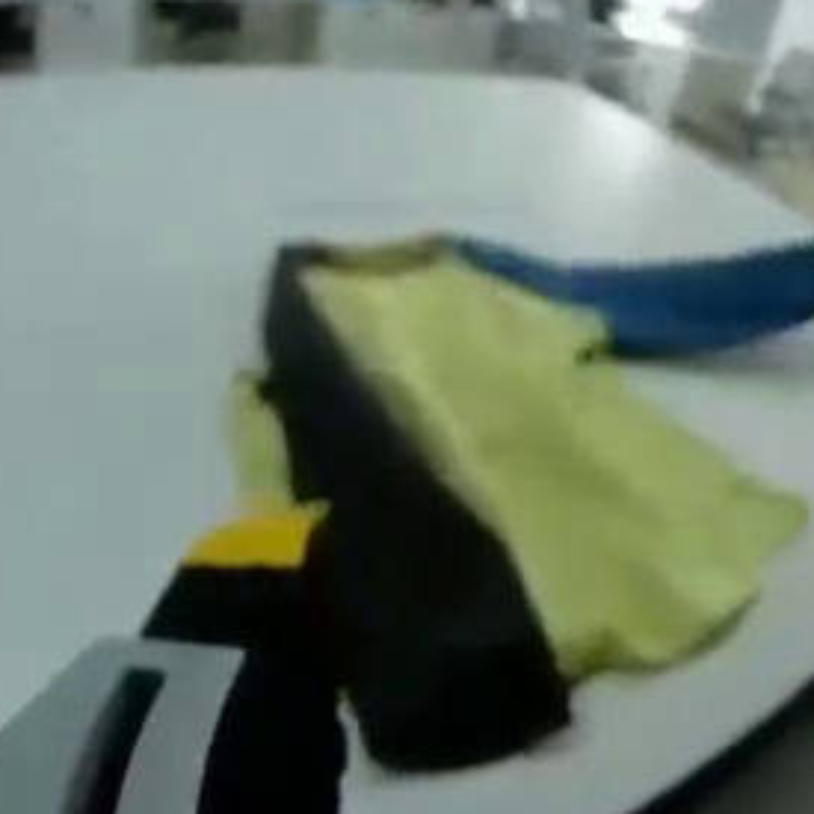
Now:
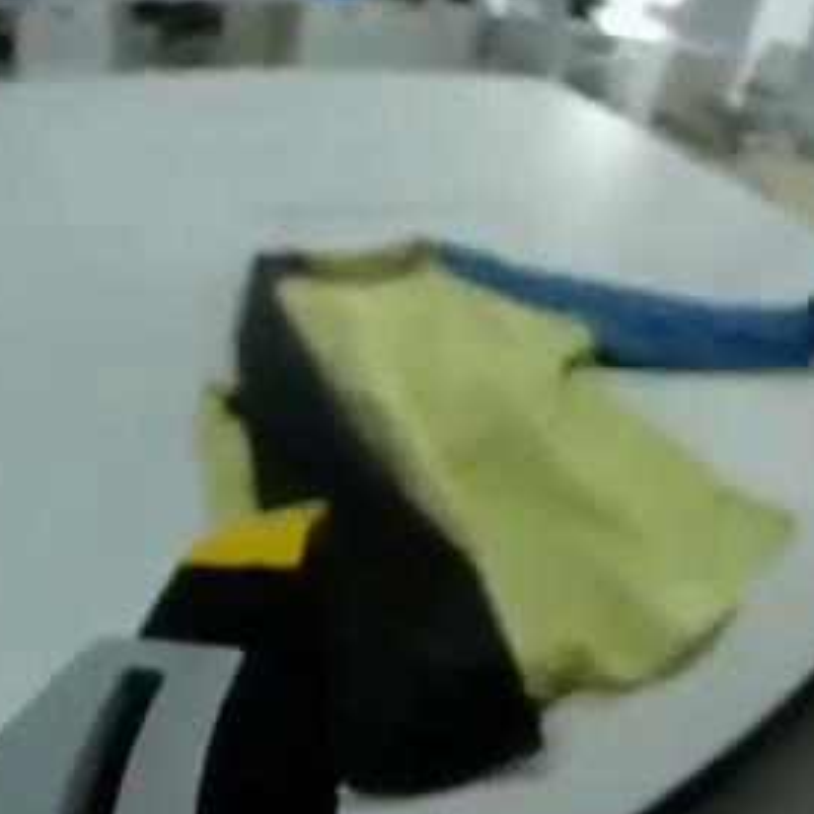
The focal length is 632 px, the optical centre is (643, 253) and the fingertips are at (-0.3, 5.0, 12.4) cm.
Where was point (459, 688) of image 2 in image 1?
[484, 668]
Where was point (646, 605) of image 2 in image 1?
[672, 588]
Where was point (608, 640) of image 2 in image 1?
[634, 623]
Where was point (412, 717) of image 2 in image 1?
[430, 703]
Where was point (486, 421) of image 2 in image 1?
[511, 409]
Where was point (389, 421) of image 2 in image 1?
[418, 407]
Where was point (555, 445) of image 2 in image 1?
[577, 433]
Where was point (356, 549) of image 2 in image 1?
[378, 536]
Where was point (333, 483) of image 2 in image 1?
[362, 468]
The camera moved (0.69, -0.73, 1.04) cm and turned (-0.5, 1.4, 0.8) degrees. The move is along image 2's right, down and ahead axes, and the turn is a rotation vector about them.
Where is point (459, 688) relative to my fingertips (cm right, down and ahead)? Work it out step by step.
Match in image 1: (484, 668)
Lens distortion: too large to triangulate
Depth ≈ 20.0 cm
Right of the camera ≈ -7.3 cm
Down from the camera ≈ 17.4 cm
From the fingertips = (right, down, depth) - fingertips = (-7.3, 17.4, 20.0) - (-0.3, 5.0, 12.4) = (-7.0, 12.4, 7.6) cm
Would the fingertips close on that exact spot? no
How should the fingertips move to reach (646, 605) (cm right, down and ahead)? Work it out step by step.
Match in image 1: (672, 588)
Lens distortion: too large to triangulate
Depth ≈ 29.1 cm
Right of the camera ≈ 0.1 cm
Down from the camera ≈ 18.2 cm
From the fingertips = (right, down, depth) - fingertips = (0.1, 18.2, 29.1) - (-0.3, 5.0, 12.4) = (0.4, 13.2, 16.7) cm
Would the fingertips close on that exact spot? no
